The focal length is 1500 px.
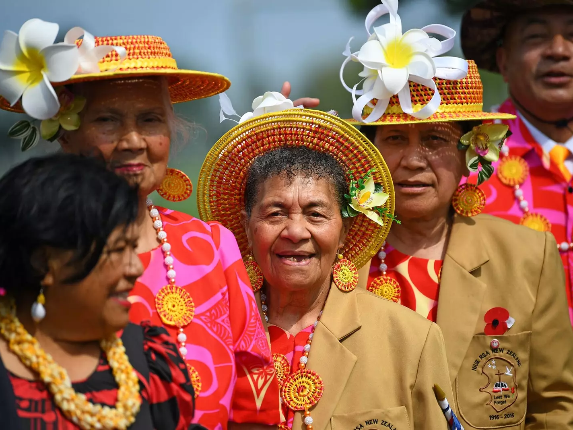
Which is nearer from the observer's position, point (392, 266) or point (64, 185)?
point (64, 185)

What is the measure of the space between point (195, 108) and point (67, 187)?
11242 mm

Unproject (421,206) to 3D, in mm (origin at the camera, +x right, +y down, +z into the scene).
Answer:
(683, -42, 7566)

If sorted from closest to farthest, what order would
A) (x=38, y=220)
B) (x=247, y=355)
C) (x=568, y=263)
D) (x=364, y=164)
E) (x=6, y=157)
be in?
(x=38, y=220)
(x=247, y=355)
(x=364, y=164)
(x=568, y=263)
(x=6, y=157)

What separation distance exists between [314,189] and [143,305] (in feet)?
4.25

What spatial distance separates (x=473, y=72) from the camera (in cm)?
779

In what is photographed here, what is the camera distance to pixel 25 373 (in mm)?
4157

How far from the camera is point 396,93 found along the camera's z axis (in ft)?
24.0

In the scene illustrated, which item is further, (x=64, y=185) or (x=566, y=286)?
(x=566, y=286)

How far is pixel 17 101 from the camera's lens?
5.72 metres

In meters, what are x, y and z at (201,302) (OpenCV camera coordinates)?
(-0.32, 0.33, 5.69)

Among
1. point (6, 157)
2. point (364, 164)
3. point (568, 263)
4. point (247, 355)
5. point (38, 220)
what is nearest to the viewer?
point (38, 220)

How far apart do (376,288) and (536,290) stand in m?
0.80

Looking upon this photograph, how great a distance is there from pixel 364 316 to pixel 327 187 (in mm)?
598

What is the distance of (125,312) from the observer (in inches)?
171

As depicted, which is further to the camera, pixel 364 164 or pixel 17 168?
pixel 364 164

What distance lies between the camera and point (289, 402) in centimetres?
625

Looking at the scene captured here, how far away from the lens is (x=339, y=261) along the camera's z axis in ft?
23.1

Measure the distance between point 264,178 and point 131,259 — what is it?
2385mm

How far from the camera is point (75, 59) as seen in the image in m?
5.12

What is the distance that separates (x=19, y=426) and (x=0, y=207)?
65 centimetres

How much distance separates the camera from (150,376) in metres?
4.55

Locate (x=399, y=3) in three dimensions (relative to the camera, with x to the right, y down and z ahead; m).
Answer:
(1.44, -2.70, 19.11)
